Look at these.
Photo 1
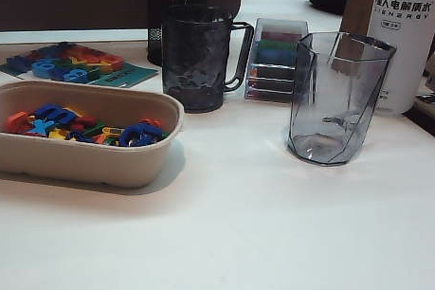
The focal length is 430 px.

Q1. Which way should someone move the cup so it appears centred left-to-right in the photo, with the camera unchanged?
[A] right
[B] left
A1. B

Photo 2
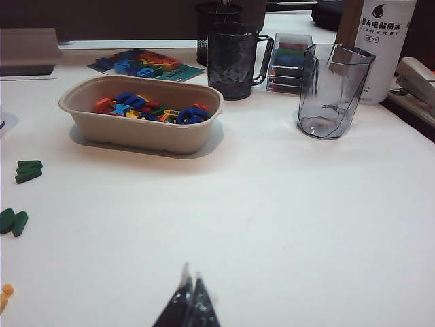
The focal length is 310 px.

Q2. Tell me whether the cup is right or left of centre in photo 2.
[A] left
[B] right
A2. B

